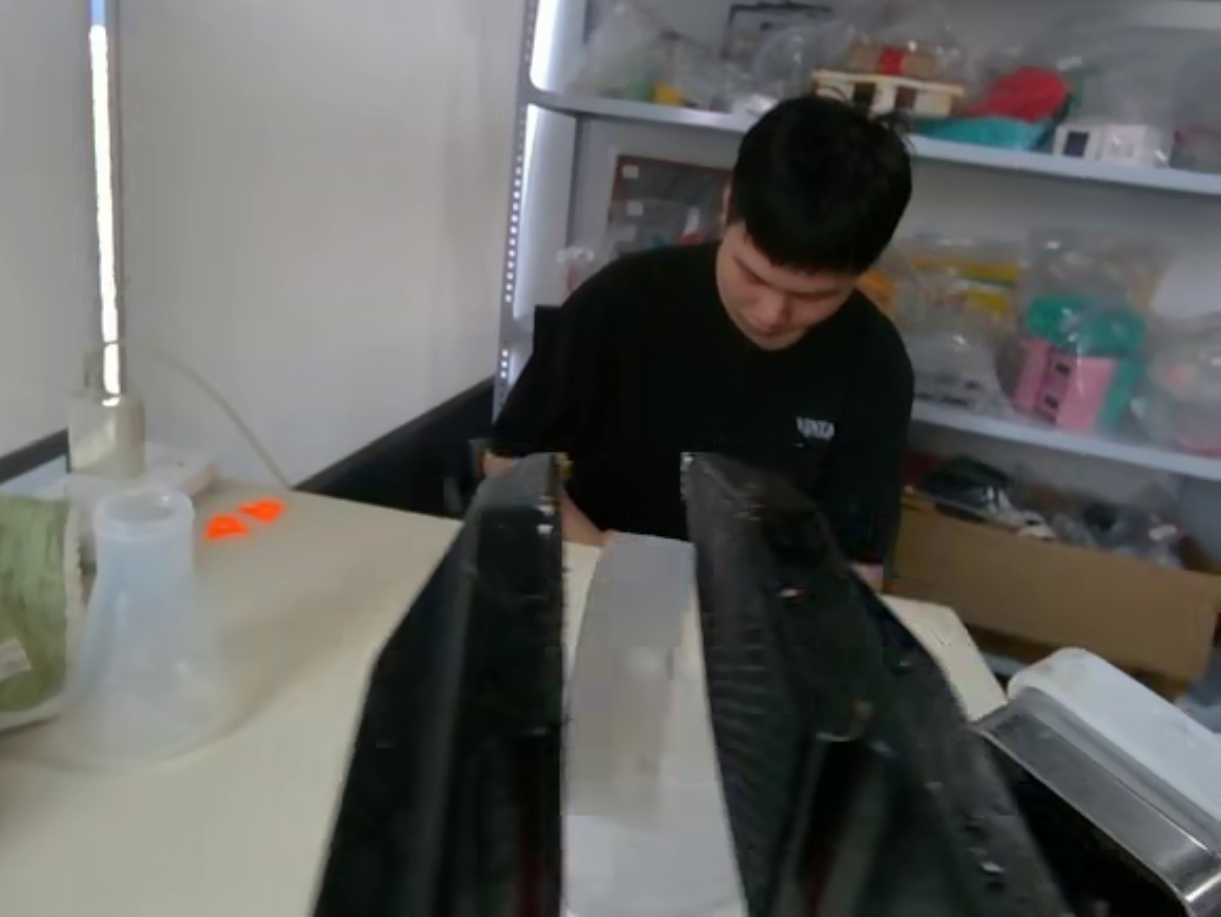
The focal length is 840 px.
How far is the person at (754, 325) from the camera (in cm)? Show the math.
True size ≈ 41.5 cm
Edge pixels: (563, 303), (903, 343)
Size in the image = √((903 − 563)² + (343 − 303)²) = 342 px
Depth = focal length × true size / size in the image = 840 × 41.5 / 342 = 101.9 cm
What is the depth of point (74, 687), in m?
0.429
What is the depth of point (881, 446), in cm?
99.4
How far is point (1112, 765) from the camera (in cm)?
13.0
